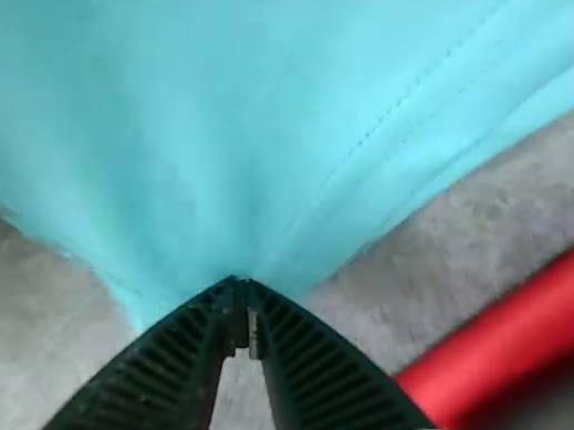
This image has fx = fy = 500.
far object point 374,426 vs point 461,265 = point 461,265
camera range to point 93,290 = 15.8 centimeters
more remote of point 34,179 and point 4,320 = point 4,320
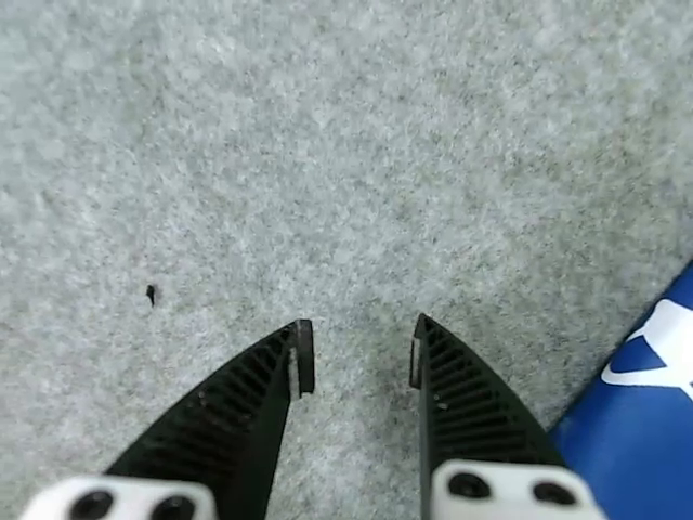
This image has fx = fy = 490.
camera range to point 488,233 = 16.3 centimeters
